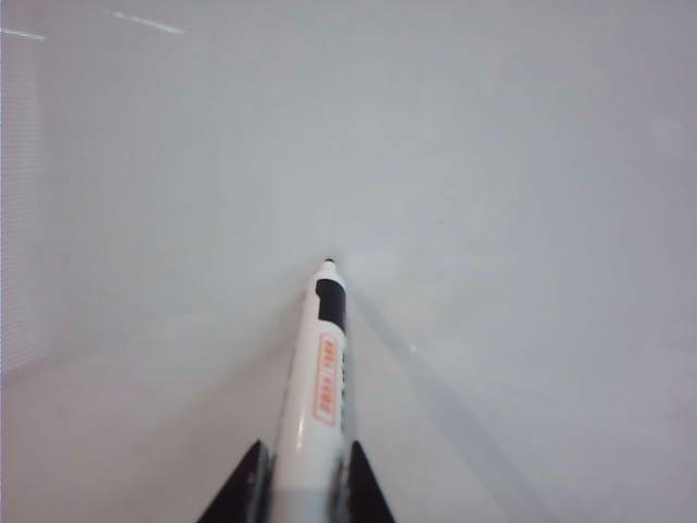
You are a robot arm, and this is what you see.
Give me the depth of pixel x=298, y=404. [meters]
=> 0.107
Estimate the true distance between pixel x=256, y=453 and pixel x=298, y=404. [meters]
=> 0.018
What distance separates pixel x=256, y=453 from the camera? [meters]
=> 0.091
